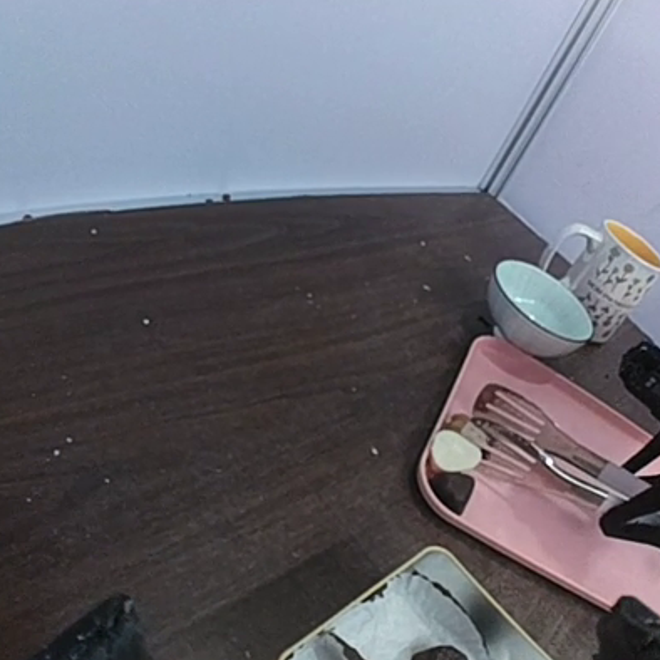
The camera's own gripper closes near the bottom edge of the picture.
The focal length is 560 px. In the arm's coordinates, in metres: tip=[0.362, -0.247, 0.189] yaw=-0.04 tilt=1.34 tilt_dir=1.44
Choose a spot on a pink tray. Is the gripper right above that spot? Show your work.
Pink tray: at (548, 531)
Spot straight below the gripper: below the image
Offset right in the image ≈ 0.205 m
Offset up in the image ≈ 0.172 m
Image right, in the arm's axes = (cos(yaw), sin(yaw)) = (cos(-0.04), sin(-0.04)) = (0.999, -0.040)
Image up, in the arm's axes = (-sin(yaw), cos(yaw)) = (0.040, 0.999)
Move = offset right × image right + offset up × image up = 0.205 × (0.999, -0.040) + 0.172 × (0.040, 0.999) = (0.212, 0.164) m
Target = tip + move = (0.362, -0.247) + (0.212, 0.164) = (0.574, -0.083) m
Length of the move = √(0.212² + 0.164²) = 0.268 m
Lined up (within 0.02 m)? 0.268 ≥ 0.02, so no
